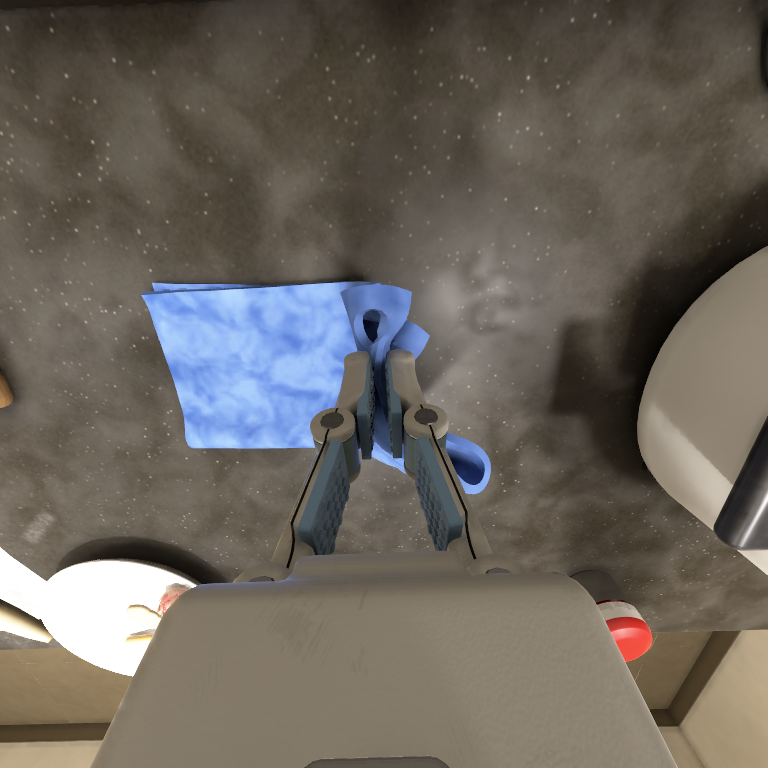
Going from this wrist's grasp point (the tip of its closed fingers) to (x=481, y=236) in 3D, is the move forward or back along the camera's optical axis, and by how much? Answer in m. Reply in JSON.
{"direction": "forward", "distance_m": 0.078}

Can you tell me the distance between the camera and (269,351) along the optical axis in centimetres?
23.7

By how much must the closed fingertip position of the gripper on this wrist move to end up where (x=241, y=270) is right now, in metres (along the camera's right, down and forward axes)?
(-0.101, -0.085, 0.085)

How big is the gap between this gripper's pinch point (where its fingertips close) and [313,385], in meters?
0.125

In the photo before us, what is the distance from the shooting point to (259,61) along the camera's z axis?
7.05 inches

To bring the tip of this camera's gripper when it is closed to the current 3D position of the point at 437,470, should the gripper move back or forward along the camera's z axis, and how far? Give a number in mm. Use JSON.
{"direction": "back", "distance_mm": 51}

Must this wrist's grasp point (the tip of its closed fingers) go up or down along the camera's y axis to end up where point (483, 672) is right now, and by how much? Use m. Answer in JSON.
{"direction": "down", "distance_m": 0.036}

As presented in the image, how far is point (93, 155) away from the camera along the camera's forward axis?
196 mm

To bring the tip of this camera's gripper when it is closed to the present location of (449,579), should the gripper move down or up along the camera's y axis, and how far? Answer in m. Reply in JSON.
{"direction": "down", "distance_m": 0.030}

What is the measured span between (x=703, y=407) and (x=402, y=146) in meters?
0.253

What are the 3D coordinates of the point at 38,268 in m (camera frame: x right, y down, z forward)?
(-0.248, -0.083, 0.220)

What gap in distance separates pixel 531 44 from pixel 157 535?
1.627 ft

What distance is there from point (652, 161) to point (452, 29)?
0.148 meters

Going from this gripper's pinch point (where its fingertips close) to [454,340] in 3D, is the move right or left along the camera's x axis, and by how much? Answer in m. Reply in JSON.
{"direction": "right", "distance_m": 0.057}

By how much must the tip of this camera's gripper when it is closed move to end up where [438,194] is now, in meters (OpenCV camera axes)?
(0.038, -0.129, 0.068)

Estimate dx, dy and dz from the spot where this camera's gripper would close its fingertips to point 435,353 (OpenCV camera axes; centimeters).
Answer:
(4.3, -2.7, 10.9)

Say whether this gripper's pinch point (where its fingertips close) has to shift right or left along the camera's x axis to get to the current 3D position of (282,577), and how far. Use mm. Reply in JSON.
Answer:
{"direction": "left", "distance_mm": 19}

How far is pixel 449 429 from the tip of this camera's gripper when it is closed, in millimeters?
153

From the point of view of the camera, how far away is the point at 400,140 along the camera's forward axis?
0.635 ft

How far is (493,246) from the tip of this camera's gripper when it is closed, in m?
0.150
